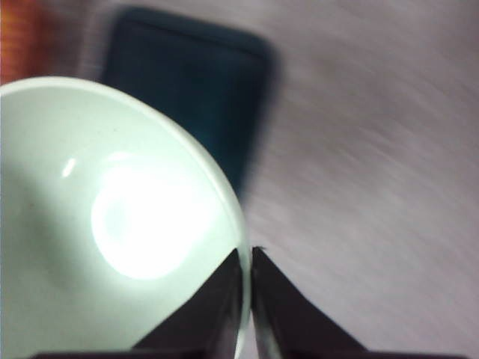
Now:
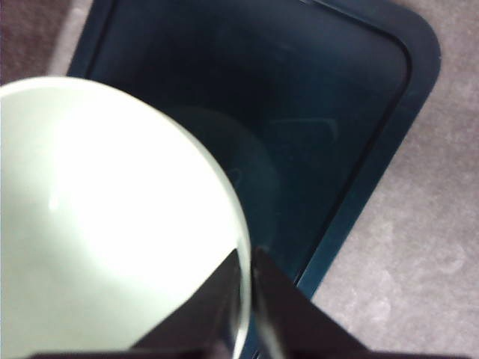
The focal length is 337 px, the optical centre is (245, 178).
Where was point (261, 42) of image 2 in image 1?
[200, 70]
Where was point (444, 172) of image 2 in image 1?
[306, 125]
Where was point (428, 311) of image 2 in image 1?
[312, 209]
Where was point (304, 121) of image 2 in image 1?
[227, 108]
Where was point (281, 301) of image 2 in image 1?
on the gripper
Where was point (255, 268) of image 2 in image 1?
on the gripper
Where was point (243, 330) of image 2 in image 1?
moved
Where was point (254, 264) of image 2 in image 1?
on the gripper
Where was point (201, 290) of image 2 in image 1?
on the gripper
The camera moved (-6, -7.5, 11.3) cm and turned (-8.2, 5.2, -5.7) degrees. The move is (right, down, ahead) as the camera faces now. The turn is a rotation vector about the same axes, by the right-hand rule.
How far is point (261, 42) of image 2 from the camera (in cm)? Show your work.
In image 1: (200, 70)
Lens distortion: small
With the camera's turn undone = (200, 70) rotated by (8.2, -5.2, 5.7) degrees = (179, 6)
Parallax in x = 179 - 261 = -82 px
Pixels from centre = 179 - 245 = -66 px
Depth = (focal length * move right - pixels from centre * move ahead) / parallax = (337 * (-6) - (-66) * 11.3) / (-82) = (-2022 - (-745.8)) / (-82) = -1276.2 / (-82) = 15.6 cm
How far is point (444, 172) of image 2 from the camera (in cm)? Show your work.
In image 1: (306, 125)
Lens distortion: small
With the camera's turn undone = (306, 125) rotated by (8.2, -5.2, 5.7) degrees = (284, 80)
Parallax in x = 284 - 444 = -160 px
Pixels from centre = 284 - 245 = 39 px
Depth = (focal length * move right - pixels from centre * move ahead) / parallax = (337 * (-6) - 39 * 11.3) / (-160) = (-2022 - 440.7) / (-160) = -2462.7 / (-160) = 15.4 cm
